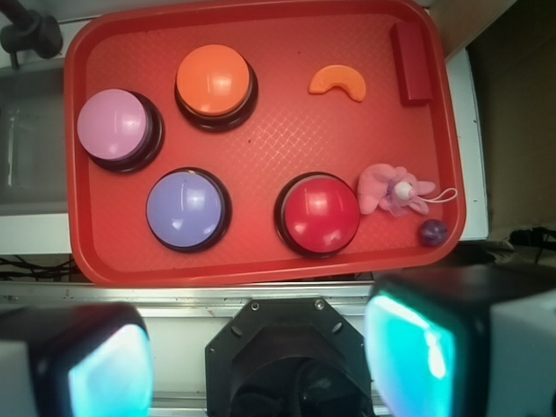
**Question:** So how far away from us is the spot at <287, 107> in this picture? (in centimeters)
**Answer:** 32.8

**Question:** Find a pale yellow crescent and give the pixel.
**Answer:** can't see any pale yellow crescent

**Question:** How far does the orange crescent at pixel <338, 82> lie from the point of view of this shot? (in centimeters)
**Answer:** 32.4

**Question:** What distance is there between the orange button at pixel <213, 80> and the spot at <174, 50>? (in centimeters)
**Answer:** 8.3

